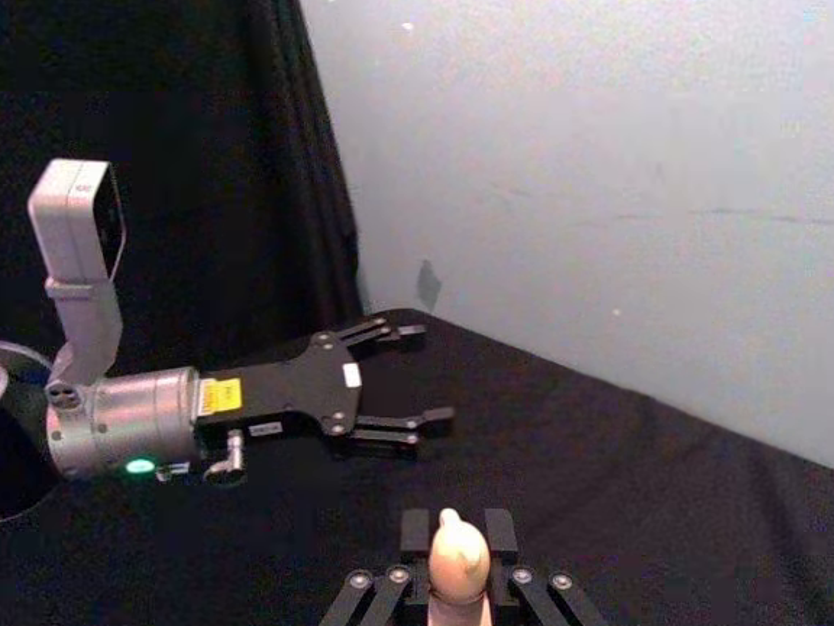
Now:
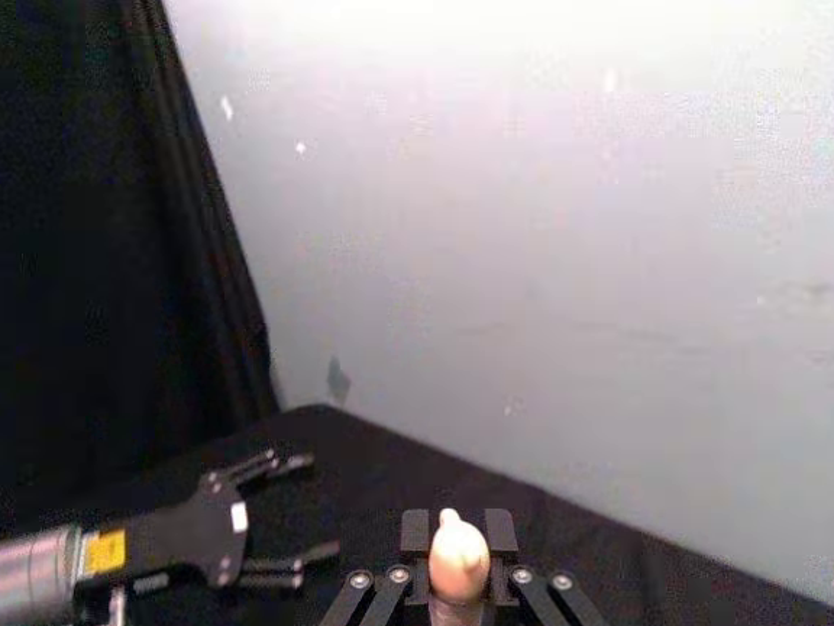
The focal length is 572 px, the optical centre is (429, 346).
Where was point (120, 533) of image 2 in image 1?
[236, 380]
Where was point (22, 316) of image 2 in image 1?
[127, 200]
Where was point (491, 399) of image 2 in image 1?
[601, 300]
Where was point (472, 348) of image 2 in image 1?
[586, 244]
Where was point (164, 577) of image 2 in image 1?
[278, 425]
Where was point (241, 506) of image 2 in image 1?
[353, 366]
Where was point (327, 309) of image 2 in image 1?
[425, 206]
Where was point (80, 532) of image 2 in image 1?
[198, 375]
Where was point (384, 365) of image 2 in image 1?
[482, 266]
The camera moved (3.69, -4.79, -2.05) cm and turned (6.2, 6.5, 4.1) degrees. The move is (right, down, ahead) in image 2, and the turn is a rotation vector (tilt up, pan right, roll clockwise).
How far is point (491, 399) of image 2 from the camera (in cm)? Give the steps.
Same point in image 1: (601, 300)
Lens distortion: small
With the camera's turn undone = (601, 300) rotated by (-6.2, -6.5, -4.1) degrees = (530, 353)
Disparity in y = 353 - 399 = -46 px
Pixels from centre = 353 - 346 = 7 px
Depth = (focal length * move down - pixels from centre * move ahead) / disparity = (572 * (-4.79) - 7 * (-2.05)) / (-46) = (-2739.88 - (-14.35)) / (-46) = -2725.53 / (-46) = 59.3 cm
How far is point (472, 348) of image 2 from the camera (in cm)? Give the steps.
Same point in image 1: (586, 244)
Lens distortion: small
With the camera's turn undone = (586, 244) rotated by (-6.2, -6.5, -4.1) degrees = (511, 300)
Disparity in y = 300 - 348 = -48 px
Pixels from centre = 300 - 346 = -46 px
Depth = (focal length * move down - pixels from centre * move ahead) / disparity = (572 * (-4.79) - (-46) * (-2.05)) / (-48) = (-2739.88 - 94.3) / (-48) = -2834.18 / (-48) = 59.0 cm
